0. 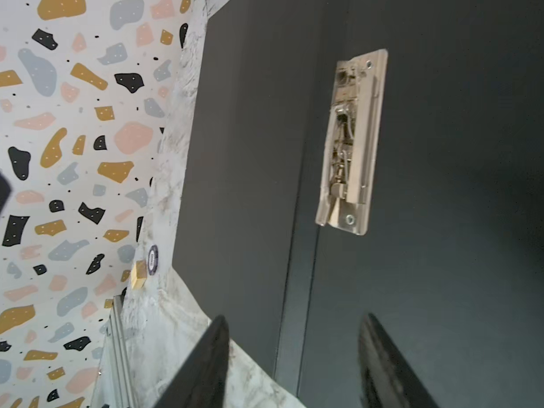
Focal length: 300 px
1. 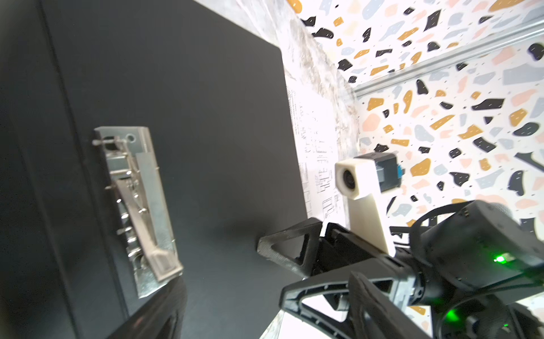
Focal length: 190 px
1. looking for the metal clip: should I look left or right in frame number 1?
left
